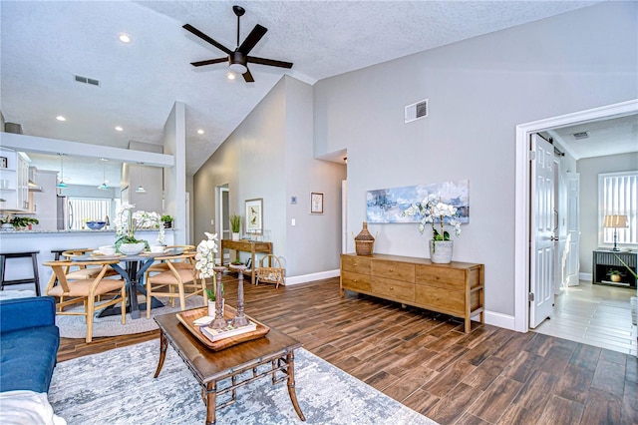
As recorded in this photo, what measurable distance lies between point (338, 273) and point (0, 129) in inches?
277

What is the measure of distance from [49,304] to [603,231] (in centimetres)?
816

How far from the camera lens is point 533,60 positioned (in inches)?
119

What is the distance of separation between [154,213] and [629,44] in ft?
17.4

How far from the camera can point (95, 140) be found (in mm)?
6930

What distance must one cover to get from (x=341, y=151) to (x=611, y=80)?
137 inches

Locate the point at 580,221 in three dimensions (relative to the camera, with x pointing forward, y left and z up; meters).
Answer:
(5.82, -5.23, -0.19)

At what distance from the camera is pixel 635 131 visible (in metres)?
4.19

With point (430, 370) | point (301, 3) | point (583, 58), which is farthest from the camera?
point (301, 3)

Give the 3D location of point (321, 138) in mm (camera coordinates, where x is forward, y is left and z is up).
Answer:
(5629, -48, 1436)

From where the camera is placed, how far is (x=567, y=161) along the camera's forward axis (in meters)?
5.20

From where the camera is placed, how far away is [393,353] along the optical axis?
8.51 ft

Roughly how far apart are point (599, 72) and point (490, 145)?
1034 millimetres

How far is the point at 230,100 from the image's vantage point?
603cm

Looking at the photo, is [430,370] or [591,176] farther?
[591,176]

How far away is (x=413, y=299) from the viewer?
139 inches

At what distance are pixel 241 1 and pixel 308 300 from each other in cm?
395

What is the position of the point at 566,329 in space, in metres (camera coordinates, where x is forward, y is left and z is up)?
(3.15, -2.68, -1.27)

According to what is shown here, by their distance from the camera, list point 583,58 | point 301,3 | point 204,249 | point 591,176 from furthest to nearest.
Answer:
point 591,176
point 301,3
point 583,58
point 204,249

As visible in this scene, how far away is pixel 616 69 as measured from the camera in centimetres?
256

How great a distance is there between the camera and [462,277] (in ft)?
10.2

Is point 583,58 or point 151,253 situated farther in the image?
point 151,253
